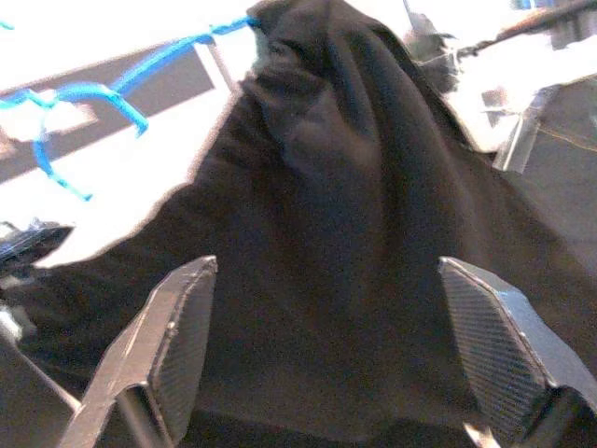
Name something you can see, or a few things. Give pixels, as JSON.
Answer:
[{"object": "black garment", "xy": [346, 188]}]

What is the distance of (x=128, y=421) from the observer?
0.066 meters

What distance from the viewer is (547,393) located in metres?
0.067

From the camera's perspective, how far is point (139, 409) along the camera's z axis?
6.7 cm

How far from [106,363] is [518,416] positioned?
0.083 m

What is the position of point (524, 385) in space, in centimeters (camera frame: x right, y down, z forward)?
(4.4, 3.2, 7.2)

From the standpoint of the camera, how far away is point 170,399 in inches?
2.88

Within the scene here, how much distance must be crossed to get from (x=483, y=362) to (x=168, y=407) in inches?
2.76

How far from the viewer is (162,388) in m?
0.071

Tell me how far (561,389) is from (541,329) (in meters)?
0.013

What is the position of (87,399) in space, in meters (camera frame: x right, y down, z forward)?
(-0.038, 0.033, 0.069)

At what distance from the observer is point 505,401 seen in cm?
7.8

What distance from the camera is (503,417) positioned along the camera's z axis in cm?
8.0

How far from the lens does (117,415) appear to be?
0.064 metres
